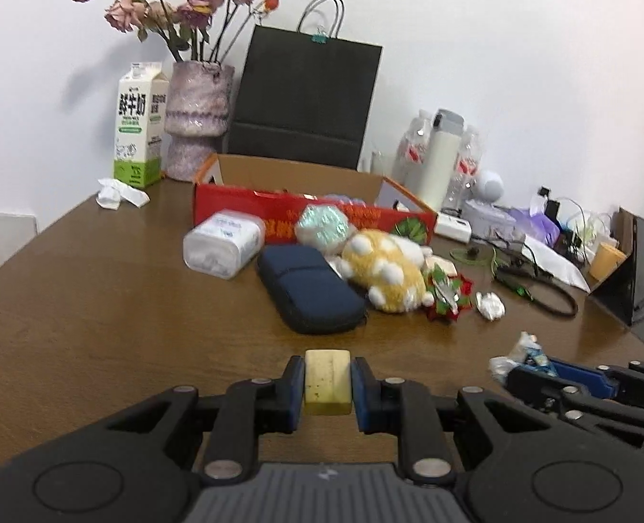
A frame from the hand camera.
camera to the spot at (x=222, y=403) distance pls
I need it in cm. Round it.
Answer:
Maybe 9 cm.
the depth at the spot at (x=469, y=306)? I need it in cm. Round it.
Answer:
Maybe 34 cm.
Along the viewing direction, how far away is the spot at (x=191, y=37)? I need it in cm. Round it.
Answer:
It's 53 cm away.
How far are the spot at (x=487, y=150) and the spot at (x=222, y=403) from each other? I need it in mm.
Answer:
Estimated: 888 mm.
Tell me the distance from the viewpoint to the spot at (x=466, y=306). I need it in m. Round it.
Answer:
I'd say 0.34 m.
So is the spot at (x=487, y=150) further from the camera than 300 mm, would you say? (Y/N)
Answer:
Y
